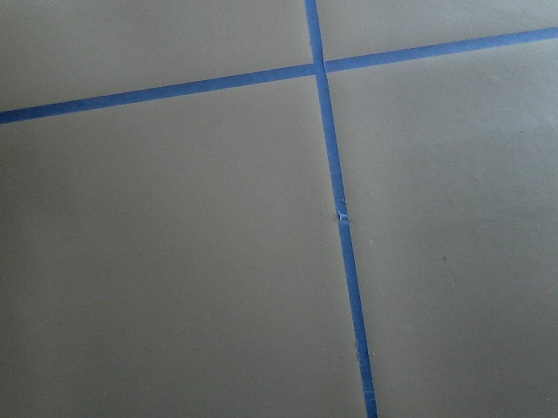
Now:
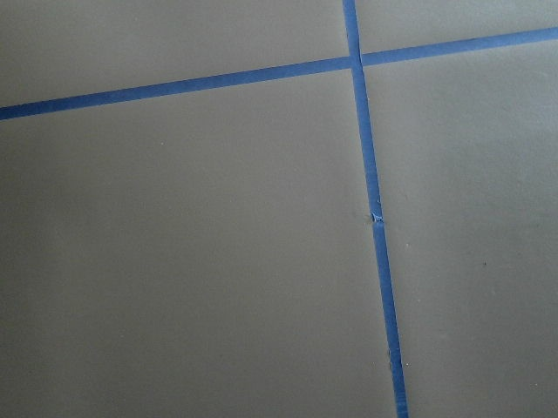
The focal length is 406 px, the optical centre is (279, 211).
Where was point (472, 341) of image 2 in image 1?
[434, 331]
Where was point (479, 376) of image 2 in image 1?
[442, 364]
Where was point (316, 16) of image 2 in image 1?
[282, 26]
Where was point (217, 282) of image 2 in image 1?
[191, 279]
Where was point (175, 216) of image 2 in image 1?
[150, 217]
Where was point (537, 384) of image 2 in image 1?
[496, 370]
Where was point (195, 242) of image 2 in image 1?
[170, 241]
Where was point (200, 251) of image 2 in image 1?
[174, 250]
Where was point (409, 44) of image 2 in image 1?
[369, 51]
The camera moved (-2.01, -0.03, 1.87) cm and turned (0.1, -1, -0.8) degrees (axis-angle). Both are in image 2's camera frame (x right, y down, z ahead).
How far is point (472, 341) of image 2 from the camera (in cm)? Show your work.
In image 1: (434, 331)
Lens distortion: small
With the camera's turn undone = (434, 331) rotated by (-0.1, 1, 0.8) degrees = (441, 335)
Disparity in x = 441 - 472 = -31 px
Pixels from centre = 441 - 279 = 162 px
Depth = (focal length * move right - pixels from centre * move ahead) / disparity = (406 * (-2.01) - 162 * 1.87) / (-31) = (-816.06 - 302.94) / (-31) = -1119 / (-31) = 36.1 cm
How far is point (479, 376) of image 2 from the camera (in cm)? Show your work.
In image 1: (442, 364)
Lens distortion: small
With the camera's turn undone = (442, 364) rotated by (-0.1, 1, 0.8) degrees = (448, 368)
Disparity in x = 448 - 479 = -31 px
Pixels from centre = 448 - 279 = 169 px
Depth = (focal length * move right - pixels from centre * move ahead) / disparity = (406 * (-2.01) - 169 * 1.87) / (-31) = (-816.06 - 316.03) / (-31) = -1132.09 / (-31) = 36.5 cm
